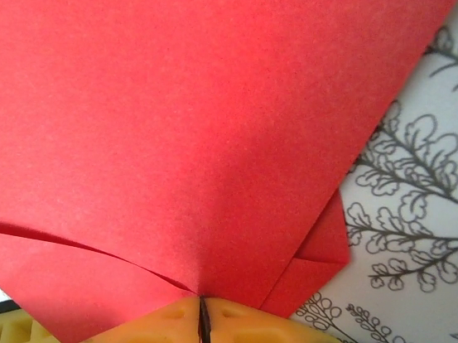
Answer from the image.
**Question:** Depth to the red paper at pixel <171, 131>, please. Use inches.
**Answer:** approximately 2.6 in

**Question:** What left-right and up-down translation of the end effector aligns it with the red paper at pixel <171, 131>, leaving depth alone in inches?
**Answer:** left 0.3 in, then up 2.1 in

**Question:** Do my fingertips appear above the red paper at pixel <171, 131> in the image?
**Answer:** no

